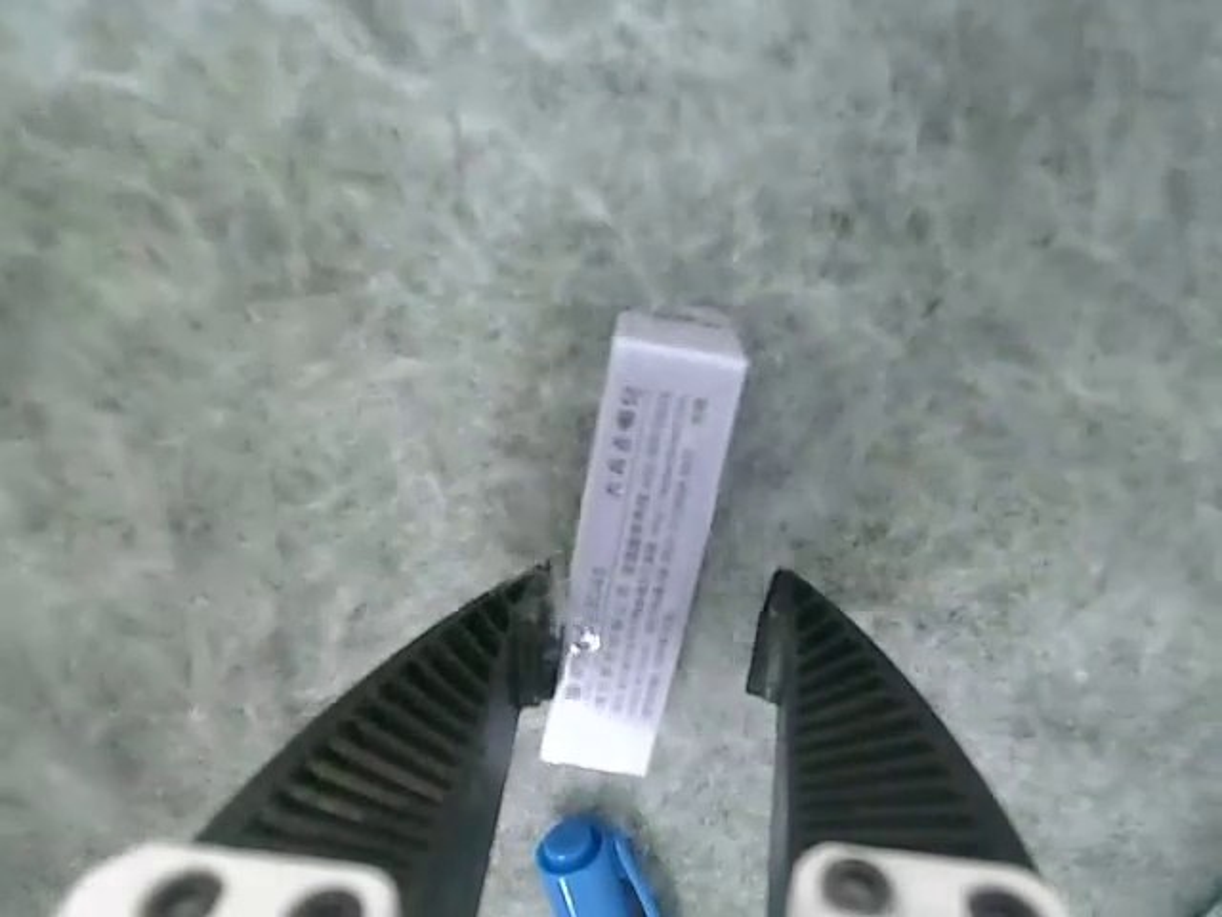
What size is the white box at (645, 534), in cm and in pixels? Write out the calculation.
Real span ≈ 6.7 cm
Opposite edges: (600, 770), (688, 310)
Apparent span = √((688 − 600)² + (770 − 310)²) = 468 px
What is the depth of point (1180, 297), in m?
0.110
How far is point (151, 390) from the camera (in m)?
0.122
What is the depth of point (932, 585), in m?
0.124
